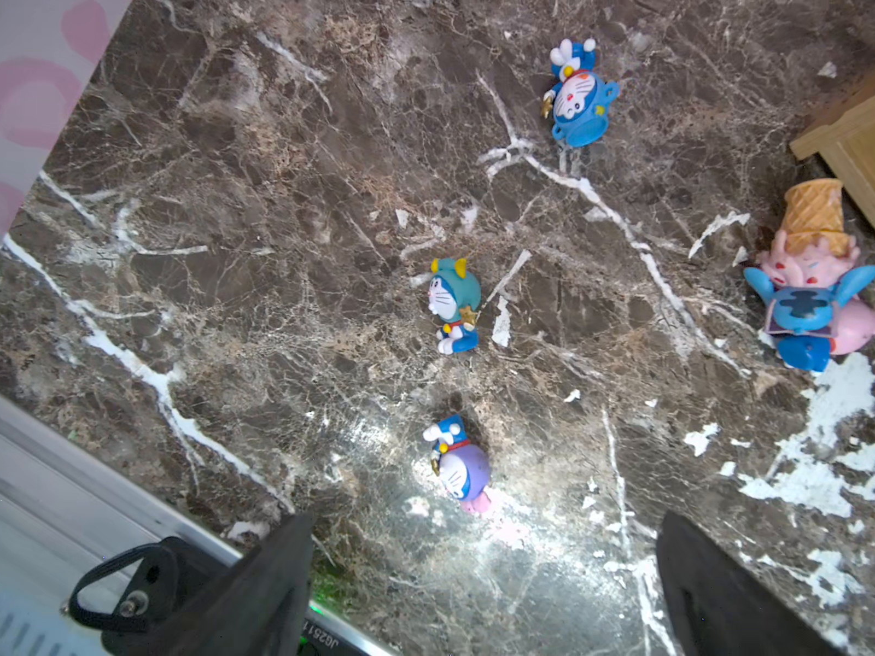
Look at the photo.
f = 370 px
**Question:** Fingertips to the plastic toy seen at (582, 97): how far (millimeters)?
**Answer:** 192

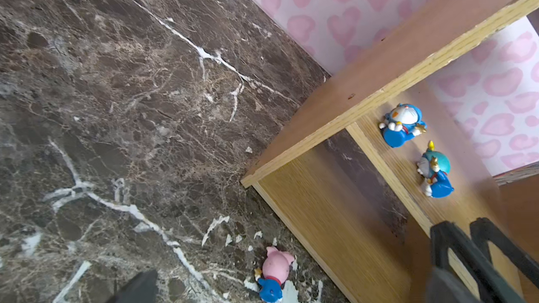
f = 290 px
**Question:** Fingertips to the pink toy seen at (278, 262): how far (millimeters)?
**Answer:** 234

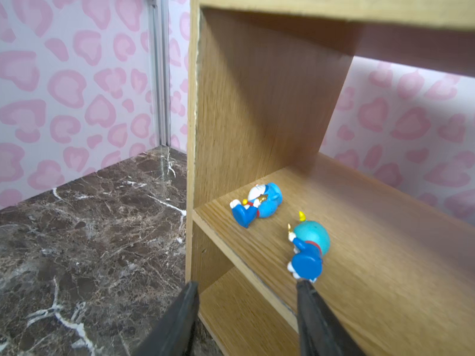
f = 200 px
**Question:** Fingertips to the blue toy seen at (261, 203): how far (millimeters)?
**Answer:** 84

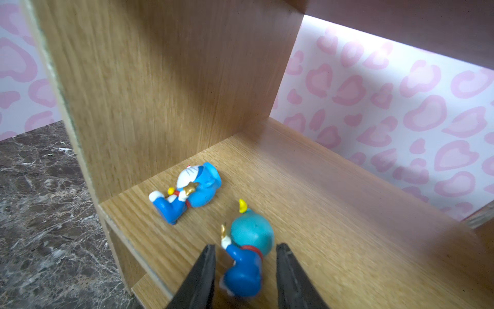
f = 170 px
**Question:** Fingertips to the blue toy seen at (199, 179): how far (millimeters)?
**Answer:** 53

